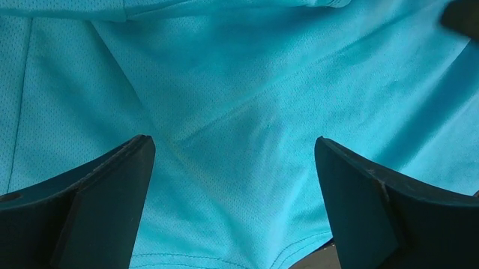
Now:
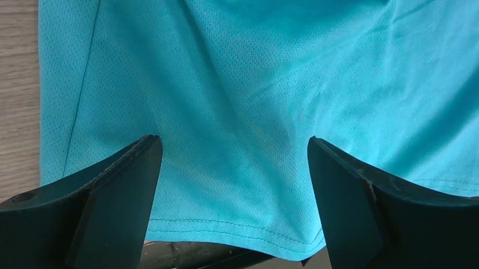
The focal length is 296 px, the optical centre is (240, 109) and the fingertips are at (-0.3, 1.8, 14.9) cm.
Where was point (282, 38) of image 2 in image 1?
[219, 78]
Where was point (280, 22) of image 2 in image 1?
[213, 64]
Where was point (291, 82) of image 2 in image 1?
[233, 118]
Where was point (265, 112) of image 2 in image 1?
[208, 150]
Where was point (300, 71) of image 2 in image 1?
[243, 107]
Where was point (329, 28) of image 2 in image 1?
[270, 63]
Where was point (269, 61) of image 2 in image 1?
[206, 102]
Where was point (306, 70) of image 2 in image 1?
[249, 105]
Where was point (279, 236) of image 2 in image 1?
[236, 266]
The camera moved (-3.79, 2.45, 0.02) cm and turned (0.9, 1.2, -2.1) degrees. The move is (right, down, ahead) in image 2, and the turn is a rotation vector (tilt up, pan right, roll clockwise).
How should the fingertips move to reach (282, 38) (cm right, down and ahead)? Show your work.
In image 1: (219, 78)
Lens distortion: small
Without the rotation = (219, 78) rotated by (-0.9, -1.2, 2.1) degrees = (214, 82)
Shift in x = 214 - 282 = -68 px
Pixels from centre = 214 - 240 = -26 px
Depth = (focal length * move right - pixels from centre * move ahead) / shift = (296 * (-3.79) - (-26) * 0.02) / (-68) = (-1121.84 - (-0.52)) / (-68) = -1121.32 / (-68) = 16.5 cm
Right of the camera = (x - centre x) * depth / focal length = (282 - 240) * 16.5 / 296 = 2.3 cm
Down from the camera = (y - centre y) * depth / focal length = (38 - 109) * 16.5 / 296 = -4.0 cm
From the fingertips = (right, down, depth) - fingertips = (2.3, -4.0, 16.5) - (-0.3, 1.8, 14.9) = (2.6, -5.8, 1.6) cm
Between the fingers? no
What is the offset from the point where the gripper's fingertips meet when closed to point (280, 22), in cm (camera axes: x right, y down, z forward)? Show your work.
In image 1: (213, 64)
Lens distortion: small
Without the rotation = (213, 64) rotated by (-0.9, -1.2, 2.1) degrees = (208, 68)
Shift in x = 208 - 280 = -72 px
Pixels from centre = 208 - 240 = -32 px
Depth = (focal length * move right - pixels from centre * move ahead) / shift = (296 * (-3.79) - (-32) * 0.02) / (-72) = (-1121.84 - (-0.64)) / (-72) = -1121.2 / (-72) = 15.6 cm
Right of the camera = (x - centre x) * depth / focal length = (280 - 240) * 15.6 / 296 = 2.1 cm
Down from the camera = (y - centre y) * depth / focal length = (22 - 109) * 15.6 / 296 = -4.6 cm
From the fingertips = (right, down, depth) - fingertips = (2.1, -4.6, 15.6) - (-0.3, 1.8, 14.9) = (2.4, -6.4, 0.7) cm
Between the fingers? no
